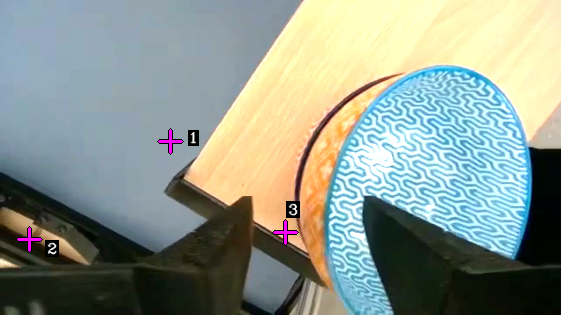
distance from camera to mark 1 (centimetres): 32.1
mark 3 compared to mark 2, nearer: mark 3
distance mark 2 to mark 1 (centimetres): 19.2
